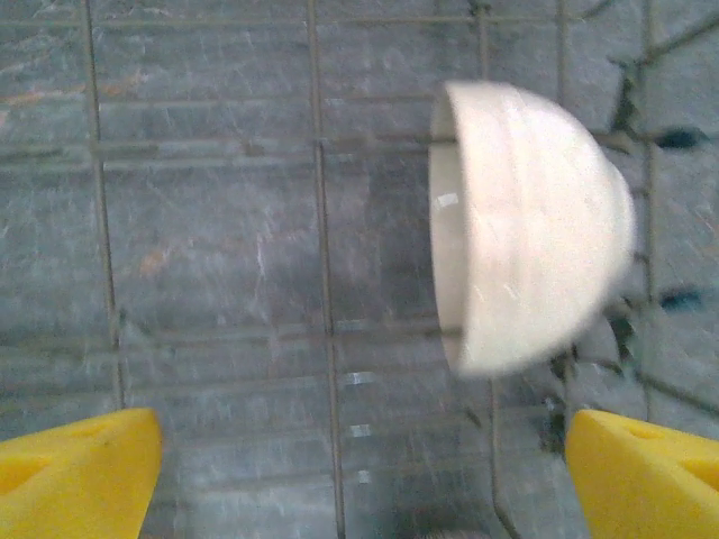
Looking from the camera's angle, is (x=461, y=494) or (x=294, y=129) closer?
(x=294, y=129)

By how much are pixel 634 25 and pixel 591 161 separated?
19.1 cm

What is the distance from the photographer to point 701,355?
11.48 inches

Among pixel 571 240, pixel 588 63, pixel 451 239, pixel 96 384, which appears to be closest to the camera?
pixel 571 240

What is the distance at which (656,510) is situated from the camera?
0.07 metres

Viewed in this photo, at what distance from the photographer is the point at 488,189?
0.14m

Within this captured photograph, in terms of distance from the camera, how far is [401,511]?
0.904 ft

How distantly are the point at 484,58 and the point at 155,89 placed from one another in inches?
7.67

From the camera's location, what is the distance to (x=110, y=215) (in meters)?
0.25

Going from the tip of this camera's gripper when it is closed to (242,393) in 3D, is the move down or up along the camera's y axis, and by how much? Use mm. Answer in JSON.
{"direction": "down", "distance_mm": 41}

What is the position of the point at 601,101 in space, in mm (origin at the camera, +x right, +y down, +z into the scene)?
(150, -104, 276)

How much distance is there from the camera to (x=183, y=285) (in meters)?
0.26

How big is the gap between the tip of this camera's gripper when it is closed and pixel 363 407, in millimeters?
183

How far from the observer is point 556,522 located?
0.940 feet

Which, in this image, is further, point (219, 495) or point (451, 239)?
point (219, 495)

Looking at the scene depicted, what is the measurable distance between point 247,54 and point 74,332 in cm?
18.9

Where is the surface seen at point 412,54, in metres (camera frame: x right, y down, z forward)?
(0.029, -0.127, 0.262)

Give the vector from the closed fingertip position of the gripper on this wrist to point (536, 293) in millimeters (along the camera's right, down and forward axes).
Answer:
(58, -26, 56)

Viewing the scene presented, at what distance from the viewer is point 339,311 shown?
0.27 metres

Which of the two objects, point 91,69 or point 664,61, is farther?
point 664,61

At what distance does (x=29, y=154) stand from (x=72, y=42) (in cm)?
6.7

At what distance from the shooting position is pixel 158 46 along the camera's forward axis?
0.812ft

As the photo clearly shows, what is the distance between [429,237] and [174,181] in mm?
153

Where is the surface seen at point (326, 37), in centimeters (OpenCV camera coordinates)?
(-2.2, -13.4, 25.7)

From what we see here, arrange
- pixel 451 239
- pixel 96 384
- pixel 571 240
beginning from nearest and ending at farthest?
pixel 571 240 → pixel 451 239 → pixel 96 384

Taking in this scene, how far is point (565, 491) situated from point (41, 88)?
0.40 m

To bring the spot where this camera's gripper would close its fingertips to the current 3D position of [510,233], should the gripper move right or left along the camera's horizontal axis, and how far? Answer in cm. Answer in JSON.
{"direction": "right", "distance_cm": 4.8}
